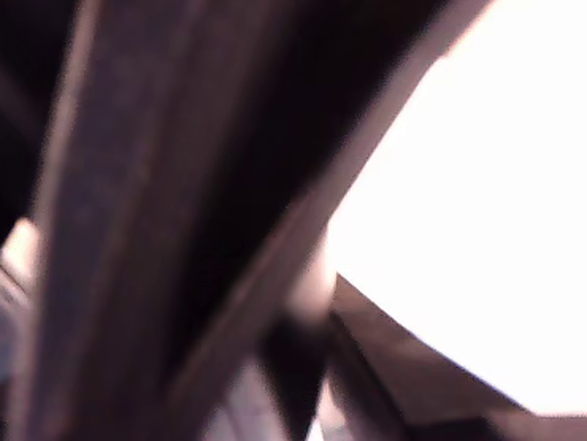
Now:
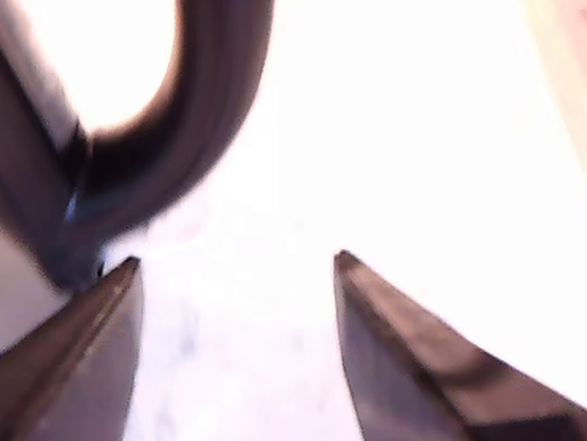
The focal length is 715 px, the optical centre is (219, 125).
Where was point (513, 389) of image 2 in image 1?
on the gripper
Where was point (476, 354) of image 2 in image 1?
on the gripper
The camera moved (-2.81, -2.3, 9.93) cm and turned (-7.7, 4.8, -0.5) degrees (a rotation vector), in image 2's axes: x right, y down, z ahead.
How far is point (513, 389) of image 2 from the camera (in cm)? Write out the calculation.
Match in image 1: it moves with the camera, so can't triangulate
Depth by eye ≈ 8.4 cm
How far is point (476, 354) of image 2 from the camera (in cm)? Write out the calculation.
Match in image 1: it moves with the camera, so can't triangulate
Depth by eye ≈ 9.2 cm
